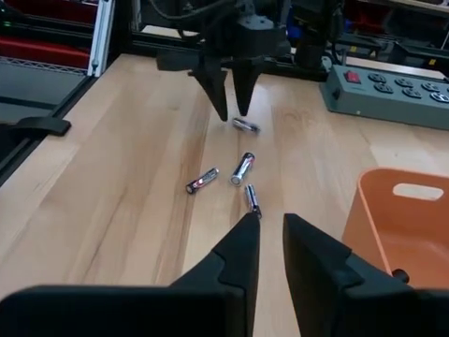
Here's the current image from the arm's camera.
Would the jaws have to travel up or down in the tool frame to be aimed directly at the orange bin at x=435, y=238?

down

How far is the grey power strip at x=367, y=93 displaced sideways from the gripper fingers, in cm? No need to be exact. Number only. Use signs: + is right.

+19

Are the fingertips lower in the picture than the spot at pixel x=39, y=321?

no

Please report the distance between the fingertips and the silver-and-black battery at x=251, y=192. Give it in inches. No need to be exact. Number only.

8

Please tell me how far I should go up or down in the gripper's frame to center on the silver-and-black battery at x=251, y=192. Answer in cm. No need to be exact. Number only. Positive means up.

-8

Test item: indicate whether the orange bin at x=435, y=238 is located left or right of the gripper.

right

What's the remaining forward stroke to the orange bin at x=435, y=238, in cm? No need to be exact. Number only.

15

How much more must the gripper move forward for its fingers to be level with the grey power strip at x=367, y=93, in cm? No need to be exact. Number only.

40

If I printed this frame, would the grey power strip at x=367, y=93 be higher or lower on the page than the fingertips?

higher

